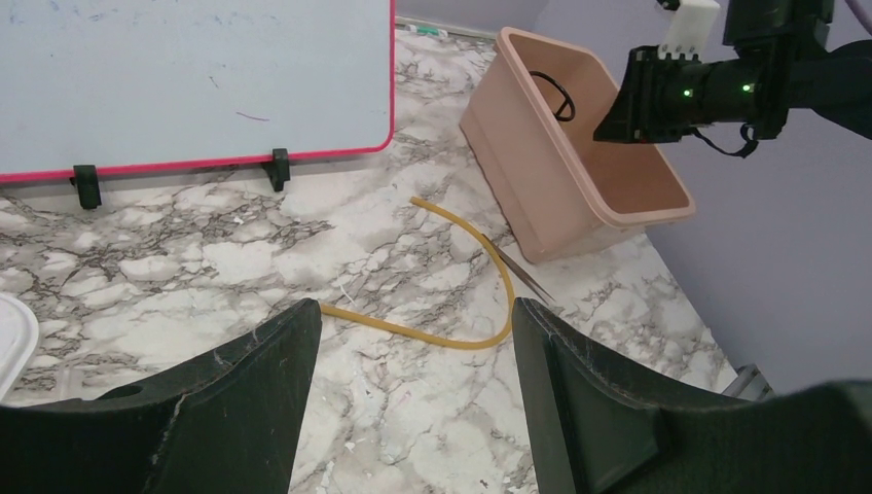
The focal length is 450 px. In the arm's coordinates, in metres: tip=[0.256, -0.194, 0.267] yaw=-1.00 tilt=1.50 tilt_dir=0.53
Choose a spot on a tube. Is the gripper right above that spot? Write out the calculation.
Tube: pixel (433, 334)
Going straight down, the gripper lands at: (266, 452)
Gap right in the picture ≈ 0.138 m
Gap up in the picture ≈ 0.125 m
Picture right, in the arm's axes = (cos(yaw), sin(yaw)) = (cos(-1.00), sin(-1.00)) = (0.540, -0.841)
Picture up, in the arm's axes = (-sin(yaw), cos(yaw)) = (0.841, 0.540)
Move = gap right × picture right + gap up × picture up = 0.138 × (0.540, -0.841) + 0.125 × (0.841, 0.540) = (0.180, -0.049) m
Goal = tip + move = (0.256, -0.194) + (0.180, -0.049) = (0.436, -0.243) m
Distance to move = √(0.180² + (-0.049)²) = 0.187 m
Lined up (within 0.02 m)? 0.187 ≥ 0.02, so no
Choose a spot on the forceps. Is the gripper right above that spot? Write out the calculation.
Forceps: pixel (524, 277)
Going straight down, the gripper lands at: (266, 452)
Gap right in the picture ≈ 0.263 m
Gap up in the picture ≈ 0.227 m
Picture right, in the arm's axes = (cos(yaw), sin(yaw)) = (cos(-1.00), sin(-1.00)) = (0.540, -0.841)
Picture up, in the arm's axes = (-sin(yaw), cos(yaw)) = (0.841, 0.540)
Move = gap right × picture right + gap up × picture up = 0.263 × (0.540, -0.841) + 0.227 × (0.841, 0.540) = (0.333, -0.099) m
Goal = tip + move = (0.256, -0.194) + (0.333, -0.099) = (0.589, -0.293) m
Distance to move = √(0.333² + (-0.099)²) = 0.347 m
Lined up (within 0.02 m)? 0.347 ≥ 0.02, so no
